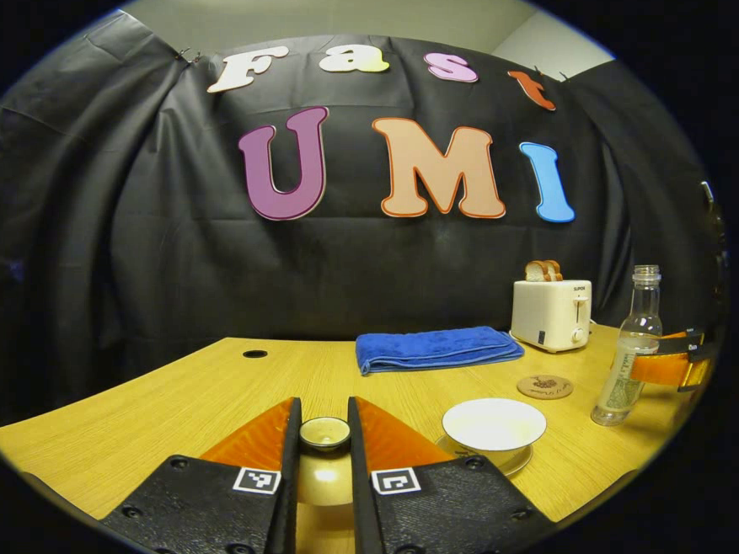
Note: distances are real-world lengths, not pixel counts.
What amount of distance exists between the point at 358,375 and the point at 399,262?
325mm

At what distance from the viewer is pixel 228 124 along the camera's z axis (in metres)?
0.606

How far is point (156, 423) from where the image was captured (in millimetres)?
186

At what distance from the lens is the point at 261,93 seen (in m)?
0.612

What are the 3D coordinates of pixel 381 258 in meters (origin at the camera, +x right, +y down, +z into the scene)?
(0.029, -0.051, 0.640)

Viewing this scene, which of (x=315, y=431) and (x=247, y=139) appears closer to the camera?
(x=315, y=431)

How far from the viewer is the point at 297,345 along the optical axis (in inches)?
23.71

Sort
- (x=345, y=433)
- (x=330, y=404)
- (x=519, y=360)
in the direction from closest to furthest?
(x=345, y=433), (x=330, y=404), (x=519, y=360)

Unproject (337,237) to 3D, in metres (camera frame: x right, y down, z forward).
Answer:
(-0.075, -0.106, 0.632)

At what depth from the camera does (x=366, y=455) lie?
87 mm

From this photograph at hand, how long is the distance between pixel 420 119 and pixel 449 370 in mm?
711

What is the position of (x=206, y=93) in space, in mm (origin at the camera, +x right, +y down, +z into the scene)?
(-506, -722, 582)

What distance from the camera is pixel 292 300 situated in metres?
0.636

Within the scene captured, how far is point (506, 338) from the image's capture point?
20.86 inches

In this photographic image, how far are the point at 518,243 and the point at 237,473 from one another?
76.6cm

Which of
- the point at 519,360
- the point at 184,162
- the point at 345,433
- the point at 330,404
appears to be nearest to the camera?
the point at 345,433

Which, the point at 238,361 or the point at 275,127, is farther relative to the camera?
the point at 275,127

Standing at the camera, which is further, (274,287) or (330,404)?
(274,287)

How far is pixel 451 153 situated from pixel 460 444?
0.718m

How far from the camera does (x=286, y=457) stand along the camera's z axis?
8.0 centimetres

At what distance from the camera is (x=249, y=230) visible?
2.034 ft

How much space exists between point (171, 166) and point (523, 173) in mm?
990

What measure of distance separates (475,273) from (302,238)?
441 mm
